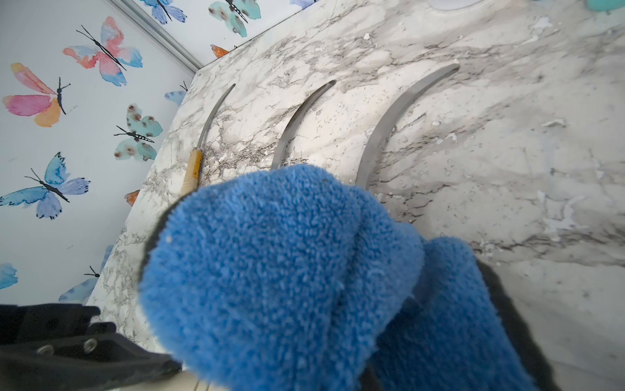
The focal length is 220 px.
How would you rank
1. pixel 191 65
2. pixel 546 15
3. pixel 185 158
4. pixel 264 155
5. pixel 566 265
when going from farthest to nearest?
pixel 191 65, pixel 185 158, pixel 264 155, pixel 546 15, pixel 566 265

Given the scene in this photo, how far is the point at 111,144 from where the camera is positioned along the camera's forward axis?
57.4 centimetres

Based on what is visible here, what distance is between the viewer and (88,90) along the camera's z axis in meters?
0.53

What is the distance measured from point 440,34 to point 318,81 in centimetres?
15.7

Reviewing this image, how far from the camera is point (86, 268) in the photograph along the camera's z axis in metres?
0.54

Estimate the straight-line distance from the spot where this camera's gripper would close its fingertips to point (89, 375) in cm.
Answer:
10.6

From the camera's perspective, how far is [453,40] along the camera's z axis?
222 mm

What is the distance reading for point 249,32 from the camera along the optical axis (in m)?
0.56

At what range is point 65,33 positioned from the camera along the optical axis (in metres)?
0.50

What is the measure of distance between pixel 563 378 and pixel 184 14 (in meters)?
0.83

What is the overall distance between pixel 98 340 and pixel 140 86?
70.8cm

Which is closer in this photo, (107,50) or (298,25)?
(298,25)

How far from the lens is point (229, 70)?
534 mm

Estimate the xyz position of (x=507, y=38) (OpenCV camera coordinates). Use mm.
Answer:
(172, -129, 192)

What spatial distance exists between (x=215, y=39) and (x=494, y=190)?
72.9 cm

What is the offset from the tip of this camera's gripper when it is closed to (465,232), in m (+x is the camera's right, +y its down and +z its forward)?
(0.105, -0.025, 0.064)

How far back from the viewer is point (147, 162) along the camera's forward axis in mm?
636

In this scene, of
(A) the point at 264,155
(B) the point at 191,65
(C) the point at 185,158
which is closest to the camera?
(A) the point at 264,155

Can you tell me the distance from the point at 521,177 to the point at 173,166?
1.937 feet

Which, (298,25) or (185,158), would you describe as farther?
(185,158)

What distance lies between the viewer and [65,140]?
1.673 feet

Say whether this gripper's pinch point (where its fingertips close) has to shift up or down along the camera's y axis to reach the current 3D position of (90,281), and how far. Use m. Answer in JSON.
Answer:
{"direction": "down", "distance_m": 0.153}

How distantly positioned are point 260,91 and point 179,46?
0.46 meters

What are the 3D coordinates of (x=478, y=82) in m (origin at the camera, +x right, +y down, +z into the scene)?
(0.145, -0.092, 0.193)

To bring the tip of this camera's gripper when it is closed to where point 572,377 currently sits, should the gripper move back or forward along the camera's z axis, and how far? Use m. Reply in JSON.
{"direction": "forward", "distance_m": 0.018}

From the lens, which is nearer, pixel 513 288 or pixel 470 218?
pixel 513 288

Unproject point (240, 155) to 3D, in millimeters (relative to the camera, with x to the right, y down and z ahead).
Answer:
(-124, -61, 368)
